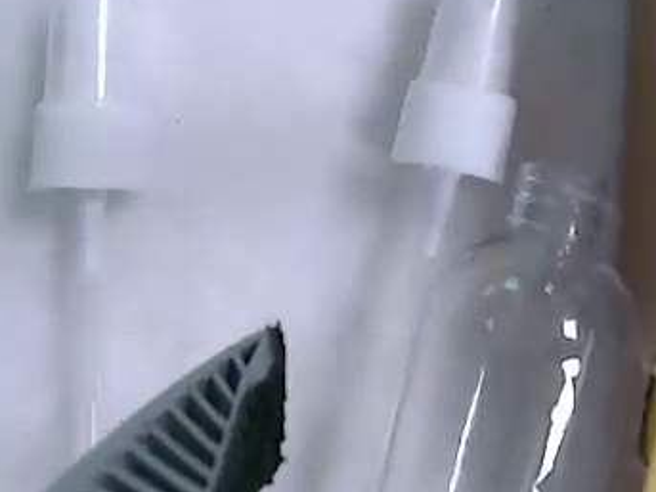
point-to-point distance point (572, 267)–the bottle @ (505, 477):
49 mm
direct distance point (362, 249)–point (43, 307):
72 mm
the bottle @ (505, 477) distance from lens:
194 mm
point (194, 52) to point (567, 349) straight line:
106 mm
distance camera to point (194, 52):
190 mm
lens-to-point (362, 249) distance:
192 mm
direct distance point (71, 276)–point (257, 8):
72 mm
